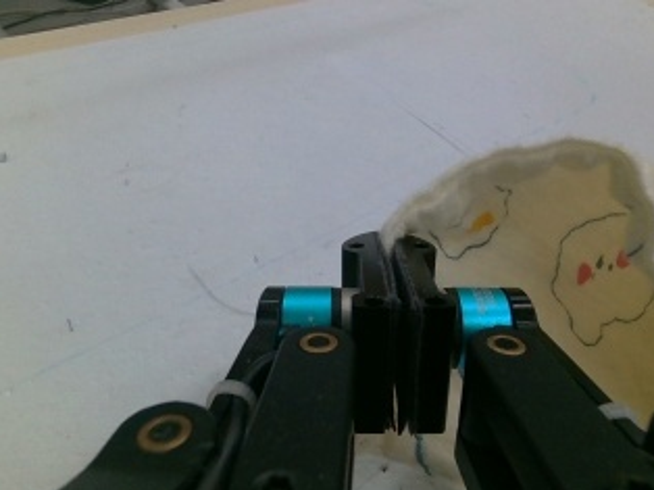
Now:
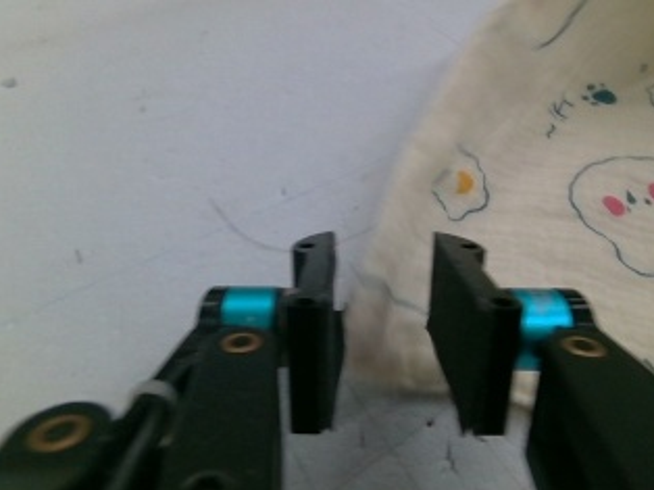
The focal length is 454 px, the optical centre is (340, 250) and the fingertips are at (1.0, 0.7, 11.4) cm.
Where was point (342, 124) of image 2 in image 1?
[309, 194]
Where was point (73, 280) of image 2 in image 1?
[66, 348]
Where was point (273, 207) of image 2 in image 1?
[247, 274]
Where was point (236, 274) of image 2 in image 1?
[214, 337]
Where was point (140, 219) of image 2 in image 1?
[126, 289]
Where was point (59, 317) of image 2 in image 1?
[53, 384]
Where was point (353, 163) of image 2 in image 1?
[317, 232]
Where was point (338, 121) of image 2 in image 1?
[305, 192]
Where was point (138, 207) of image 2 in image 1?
[124, 277]
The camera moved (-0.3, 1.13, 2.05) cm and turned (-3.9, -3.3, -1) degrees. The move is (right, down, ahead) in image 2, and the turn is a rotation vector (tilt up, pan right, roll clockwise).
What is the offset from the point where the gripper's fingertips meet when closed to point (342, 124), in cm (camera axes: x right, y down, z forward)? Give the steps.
In image 1: (309, 194)
Lens distortion: small
Corrected for the turn = (309, 194) rotated by (3.9, 3.3, 1) degrees = (336, 162)
Parallax in y = 162 - 124 = 38 px
Pixels from centre = 162 - 250 = -88 px
Depth = (focal length × move down - pixels from centre × move ahead) / parallax = (454 × 1.13 - (-88) × 2.05) / 38 = (513.02 - (-180.4)) / 38 = 693.42 / 38 = 18.2 cm
Right of the camera = (x - centre x) × depth / focal length = (342 - 340) × 18.2 / 454 = 0.1 cm
Down from the camera = (y - centre y) × depth / focal length = (124 - 250) × 18.2 / 454 = -5.1 cm
From the fingertips = (right, down, depth) - fingertips = (0.1, -5.1, 18.2) - (1.0, 0.7, 11.4) = (-0.9, -5.8, 6.8) cm
Between the fingers? no
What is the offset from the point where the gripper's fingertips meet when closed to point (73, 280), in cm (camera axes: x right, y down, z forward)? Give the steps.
In image 1: (66, 348)
Lens distortion: small
Corrected for the turn = (66, 348) rotated by (3.9, 3.3, 1) degrees = (102, 309)
Parallax in x = 102 - 73 = 29 px
Pixels from centre = 102 - 340 = -238 px
Depth = (focal length × move right - pixels from centre × move ahead) / parallax = (454 × (-0.3) - (-238) × 2.05) / 29 = (-136.2 - (-487.9)) / 29 = 351.7 / 29 = 12.1 cm
Right of the camera = (x - centre x) × depth / focal length = (73 - 340) × 12.1 / 454 = -7.1 cm
Down from the camera = (y - centre y) × depth / focal length = (280 - 250) × 12.1 / 454 = 0.8 cm
From the fingertips = (right, down, depth) - fingertips = (-7.1, 0.8, 12.1) - (1.0, 0.7, 11.4) = (-8.1, 0.1, 0.7) cm
Between the fingers? no
